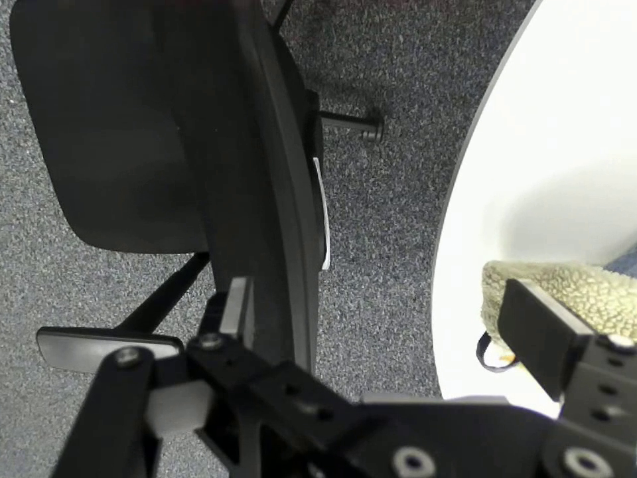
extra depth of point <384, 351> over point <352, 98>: 0.33 metres
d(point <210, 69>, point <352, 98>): 0.98 metres
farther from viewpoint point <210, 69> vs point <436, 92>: Point <436, 92>
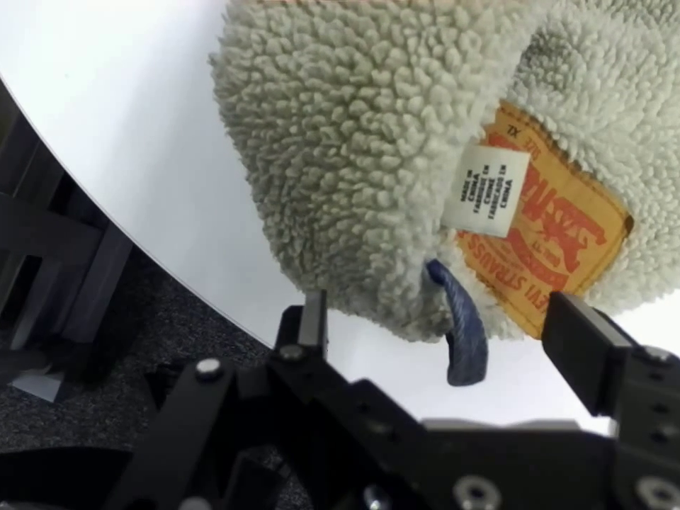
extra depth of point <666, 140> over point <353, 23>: 0.05 metres
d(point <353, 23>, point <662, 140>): 0.13 metres
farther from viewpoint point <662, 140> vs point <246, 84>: Point <662, 140>
